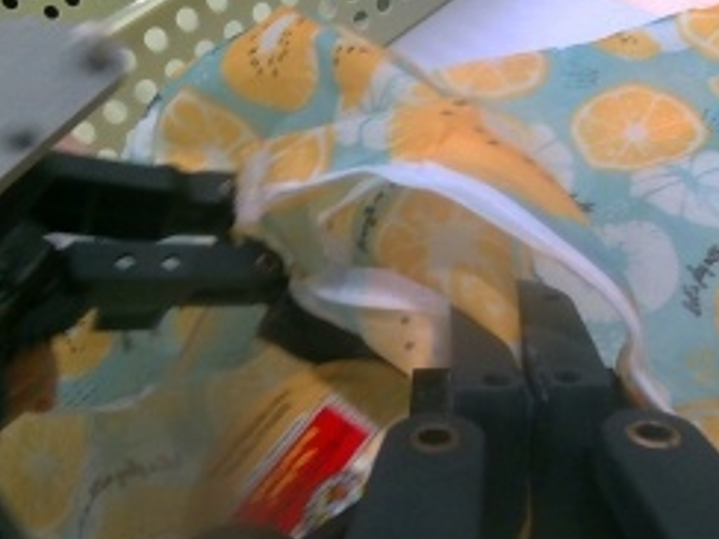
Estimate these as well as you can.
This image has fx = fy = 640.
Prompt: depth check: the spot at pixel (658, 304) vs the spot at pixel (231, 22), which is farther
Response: The spot at pixel (231, 22)

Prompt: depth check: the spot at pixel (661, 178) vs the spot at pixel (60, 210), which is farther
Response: The spot at pixel (661, 178)

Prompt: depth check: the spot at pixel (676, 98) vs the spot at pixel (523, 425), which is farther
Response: The spot at pixel (676, 98)

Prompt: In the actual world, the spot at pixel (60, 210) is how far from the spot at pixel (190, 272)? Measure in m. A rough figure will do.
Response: 0.03 m

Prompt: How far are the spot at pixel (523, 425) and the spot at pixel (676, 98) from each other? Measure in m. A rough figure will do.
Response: 0.21 m

